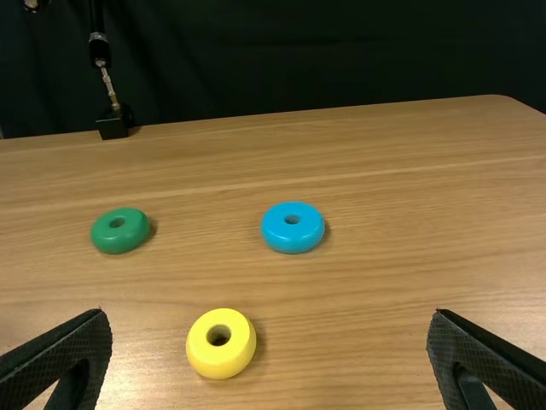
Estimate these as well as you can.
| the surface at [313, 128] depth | 54 cm. |
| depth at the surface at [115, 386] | 23 cm. |
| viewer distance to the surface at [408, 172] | 42 cm. |
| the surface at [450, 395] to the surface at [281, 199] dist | 31 cm. |
